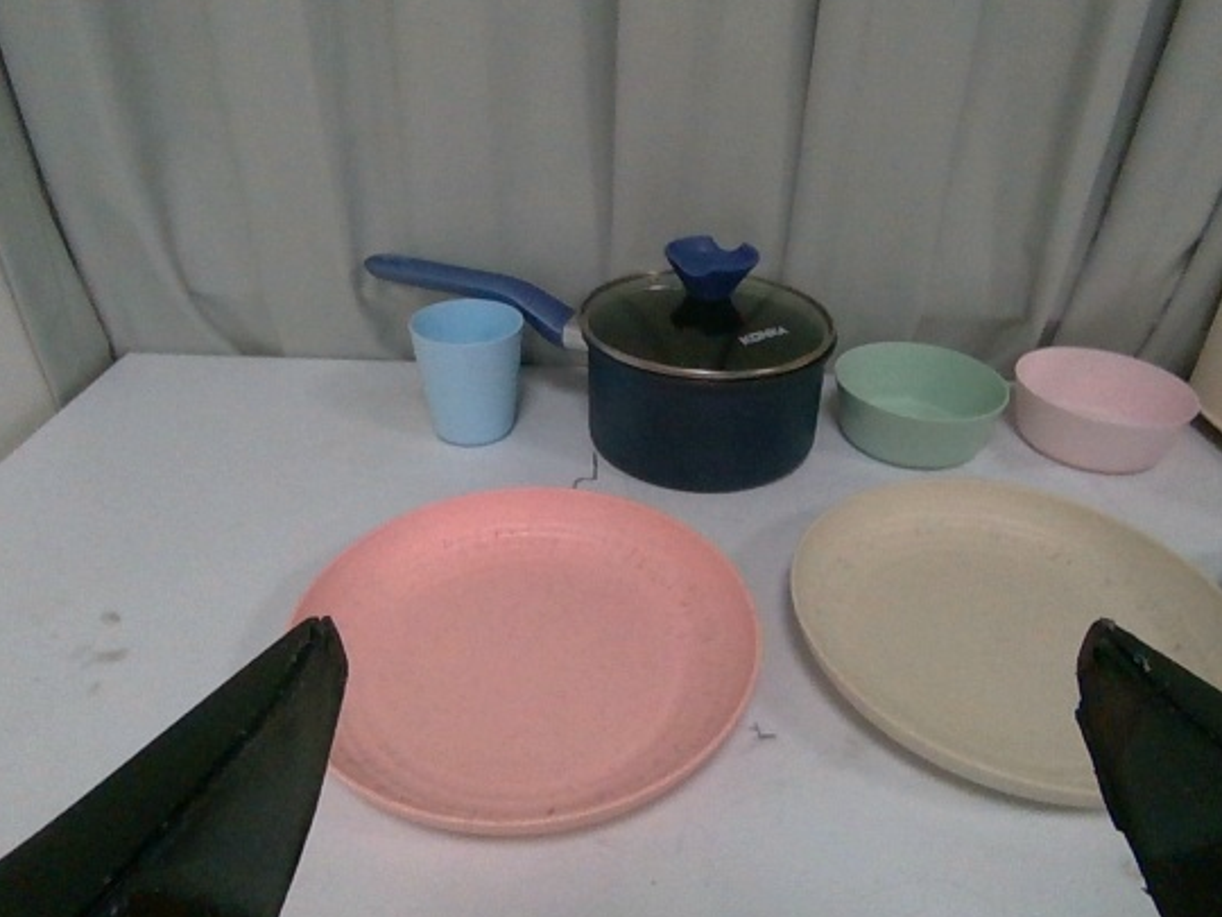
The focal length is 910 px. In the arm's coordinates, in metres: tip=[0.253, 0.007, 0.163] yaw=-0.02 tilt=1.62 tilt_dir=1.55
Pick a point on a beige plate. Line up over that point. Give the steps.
Beige plate: at (1019, 630)
Going straight down, the gripper lands: below the picture
Gap right in the picture: about 0.213 m
Gap up in the picture: about 0.288 m
Picture right, in the arm's axes = (cos(yaw), sin(yaw)) = (cos(-0.02), sin(-0.02)) = (1.000, -0.020)
Picture up, in the arm's axes = (-sin(yaw), cos(yaw)) = (0.020, 1.000)
Move = gap right * picture right + gap up * picture up = 0.213 * (1.000, -0.020) + 0.288 * (0.020, 1.000) = (0.219, 0.284) m
Target = tip + move = (0.253, 0.007) + (0.219, 0.284) = (0.472, 0.291) m
Length of the move = sqrt(0.219^2 + 0.284^2) = 0.359 m
Already lined up (within 0.02 m)? 0.359 >= 0.02, so no
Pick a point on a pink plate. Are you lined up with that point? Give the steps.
Pink plate: at (532, 653)
Going straight down, the gripper lands: below the picture
Gap right in the picture: about -0.038 m
Gap up in the picture: about 0.271 m
Picture right, in the arm's axes = (cos(yaw), sin(yaw)) = (cos(-0.02), sin(-0.02)) = (1.000, -0.020)
Picture up, in the arm's axes = (-sin(yaw), cos(yaw)) = (0.020, 1.000)
Move = gap right * picture right + gap up * picture up = -0.038 * (1.000, -0.020) + 0.271 * (0.020, 1.000) = (-0.033, 0.272) m
Target = tip + move = (0.253, 0.007) + (-0.033, 0.272) = (0.220, 0.279) m
Length of the move = sqrt((-0.033)^2 + 0.272^2) = 0.274 m
Lined up (within 0.02 m)? 0.274 >= 0.02, so no
